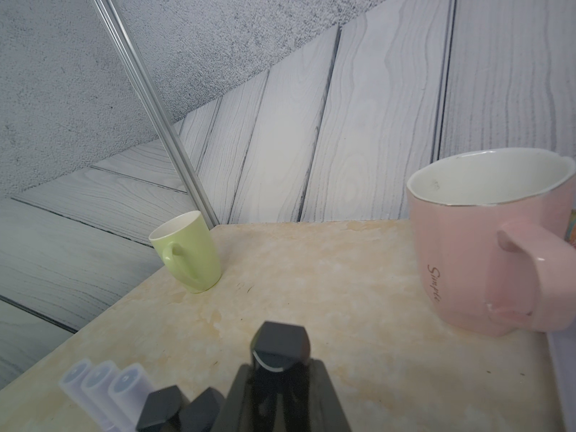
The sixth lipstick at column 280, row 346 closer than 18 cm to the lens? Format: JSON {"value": true}
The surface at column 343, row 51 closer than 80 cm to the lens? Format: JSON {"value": true}
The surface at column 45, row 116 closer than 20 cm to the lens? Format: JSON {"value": false}
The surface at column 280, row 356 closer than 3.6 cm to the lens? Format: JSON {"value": false}
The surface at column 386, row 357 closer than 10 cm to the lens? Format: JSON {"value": false}
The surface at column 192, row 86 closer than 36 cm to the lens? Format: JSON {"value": false}
